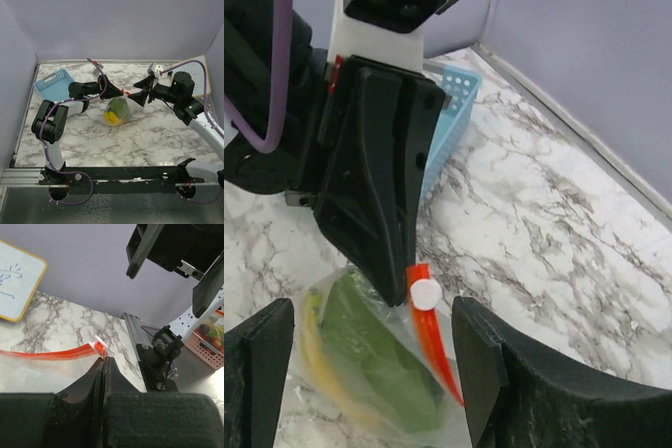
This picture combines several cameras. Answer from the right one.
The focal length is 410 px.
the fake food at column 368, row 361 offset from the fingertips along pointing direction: 2.7 cm
